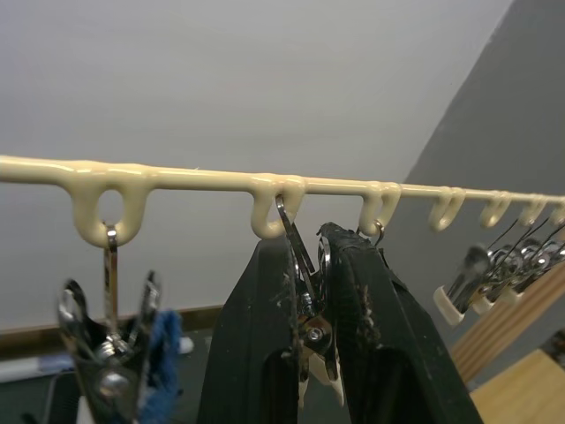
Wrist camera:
<question>Compute the depth of the surface at column 342, row 16 in camera coordinates.</question>
<answer>0.645 meters</answer>
<question>How far would I have to move to get from the surface at column 353, row 24 to the silver clip at pixel column 305, row 304 in a straight line?</question>
<answer>0.695 meters</answer>
<question>Estimate depth: the silver clip at pixel column 305, row 304.</question>
<answer>0.090 meters</answer>
<question>The surface at column 33, row 363 to the surface at column 342, row 16, how far?</question>
<answer>1.031 meters</answer>
<question>Hey, which is nearer the camera, the surface at column 98, row 185 or the surface at column 353, row 24?</question>
<answer>The surface at column 98, row 185</answer>
